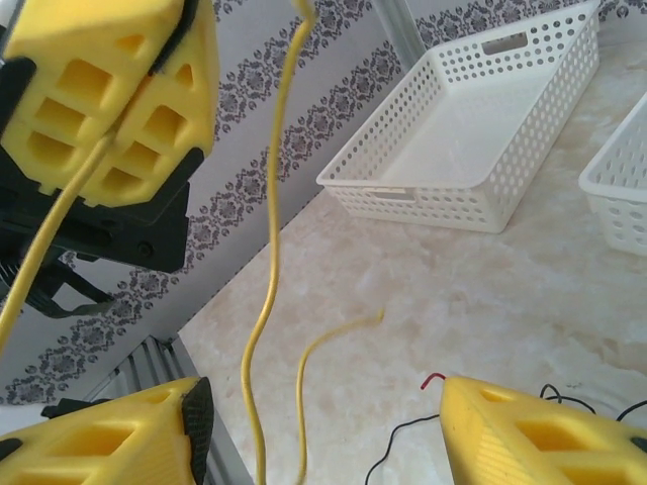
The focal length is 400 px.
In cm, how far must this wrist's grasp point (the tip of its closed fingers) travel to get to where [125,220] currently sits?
8.6

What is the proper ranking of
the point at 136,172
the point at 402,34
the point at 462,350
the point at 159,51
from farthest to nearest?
the point at 402,34
the point at 462,350
the point at 136,172
the point at 159,51

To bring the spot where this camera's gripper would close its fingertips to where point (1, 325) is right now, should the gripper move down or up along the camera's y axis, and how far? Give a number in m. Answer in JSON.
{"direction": "up", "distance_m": 0.018}

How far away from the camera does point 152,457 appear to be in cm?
6.5

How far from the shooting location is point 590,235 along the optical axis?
359mm

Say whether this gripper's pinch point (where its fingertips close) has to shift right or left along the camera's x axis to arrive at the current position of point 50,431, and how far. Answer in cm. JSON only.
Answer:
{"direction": "left", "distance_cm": 4.8}

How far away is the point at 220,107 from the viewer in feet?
2.112

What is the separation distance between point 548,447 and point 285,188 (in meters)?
0.694

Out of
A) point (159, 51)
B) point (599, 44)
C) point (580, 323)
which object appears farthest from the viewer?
point (599, 44)

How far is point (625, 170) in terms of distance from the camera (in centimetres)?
32.8

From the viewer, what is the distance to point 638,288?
1.003 feet

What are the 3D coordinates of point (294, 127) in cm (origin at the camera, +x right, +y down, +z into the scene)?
(-5.3, -21.6, 72.1)

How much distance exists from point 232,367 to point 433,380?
267 mm

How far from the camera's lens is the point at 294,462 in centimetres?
36.4

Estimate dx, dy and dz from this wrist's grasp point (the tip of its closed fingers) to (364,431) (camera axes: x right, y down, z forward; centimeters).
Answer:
(3.5, 12.7, 25.4)

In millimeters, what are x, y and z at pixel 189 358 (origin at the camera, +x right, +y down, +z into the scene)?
(-199, 165, 587)

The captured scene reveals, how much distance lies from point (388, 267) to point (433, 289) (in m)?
0.073

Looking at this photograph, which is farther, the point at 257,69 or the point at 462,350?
the point at 257,69

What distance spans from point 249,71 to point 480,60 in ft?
1.214

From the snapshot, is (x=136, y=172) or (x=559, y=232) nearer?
(x=136, y=172)

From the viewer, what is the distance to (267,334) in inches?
20.16

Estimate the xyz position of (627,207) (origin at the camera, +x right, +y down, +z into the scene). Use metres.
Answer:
(0.223, -0.029, 0.288)

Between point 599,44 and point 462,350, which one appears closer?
point 462,350

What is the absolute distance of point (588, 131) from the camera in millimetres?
449

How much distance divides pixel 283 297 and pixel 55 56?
1.560ft

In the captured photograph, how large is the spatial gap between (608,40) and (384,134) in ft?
1.049

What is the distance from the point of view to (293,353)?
462 millimetres
